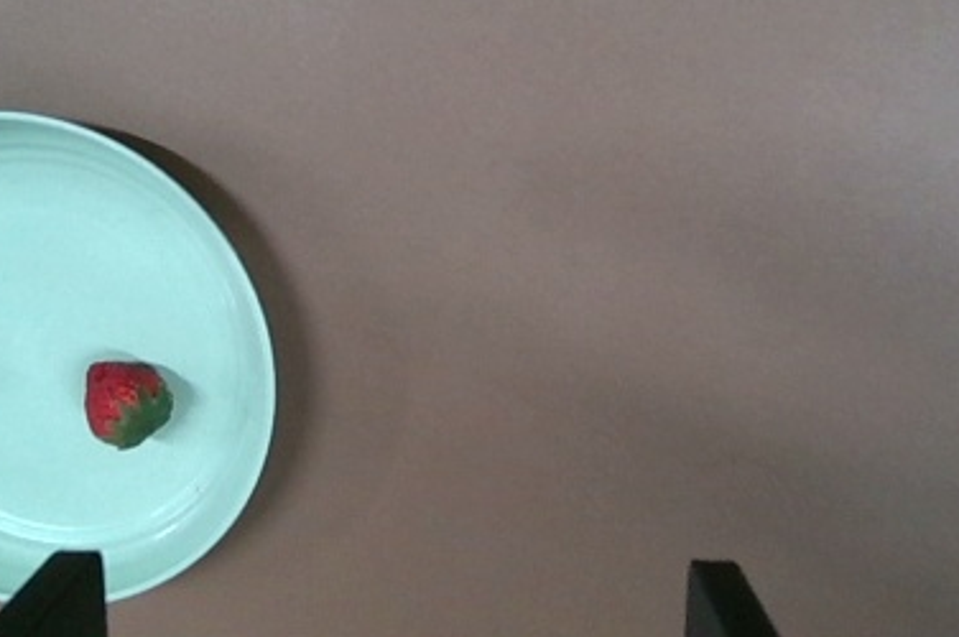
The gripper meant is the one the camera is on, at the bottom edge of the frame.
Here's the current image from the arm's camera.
**Question:** How far forward along the approach axis does the pale mint-green plate @ [19, 233] sit relative to the gripper's fingertips?
**Answer:** That'd be 8.9 in.

**Question:** How far left or right should I steer the arm to line up with the pale mint-green plate @ [19, 233]?
**Answer:** Maybe 6.4 in left.

